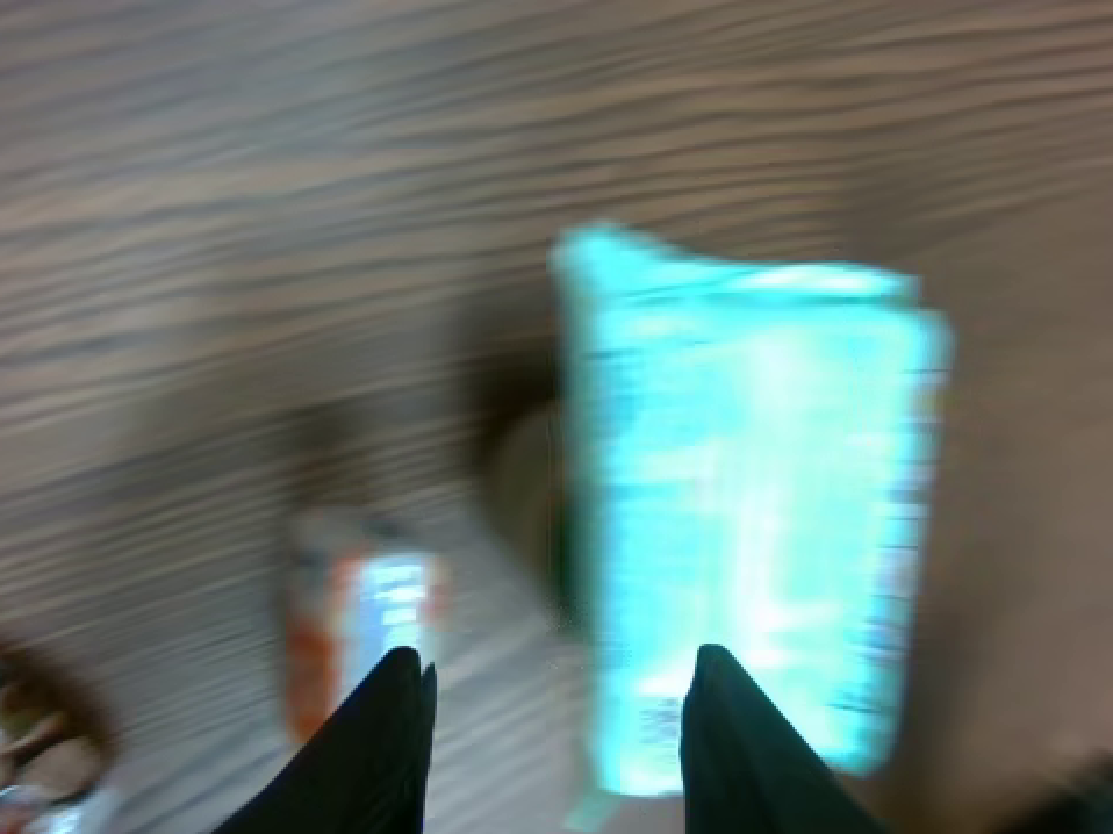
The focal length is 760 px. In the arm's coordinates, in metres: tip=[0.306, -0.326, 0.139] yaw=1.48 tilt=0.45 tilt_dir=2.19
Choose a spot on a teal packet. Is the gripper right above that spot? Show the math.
Teal packet: at (756, 370)
Going straight down, the gripper lands at: (379, 452)
Offset right in the picture: about 0.057 m
Offset up in the picture: about 0.035 m
Picture right, in the arm's axes = (cos(yaw), sin(yaw)) = (cos(1.48), sin(1.48)) = (0.091, 0.996)
Picture up, in the arm's axes = (-sin(yaw), cos(yaw)) = (-0.996, 0.091)
Move = offset right * picture right + offset up * picture up = 0.057 * (0.091, 0.996) + 0.035 * (-0.996, 0.091) = (-0.030, 0.060) m
Goal = tip + move = (0.306, -0.326) + (-0.030, 0.060) = (0.276, -0.266) m
Length of the move = sqrt((-0.030)^2 + 0.060^2) = 0.067 m
Lined up (within 0.02 m)? 0.067 >= 0.02, so no
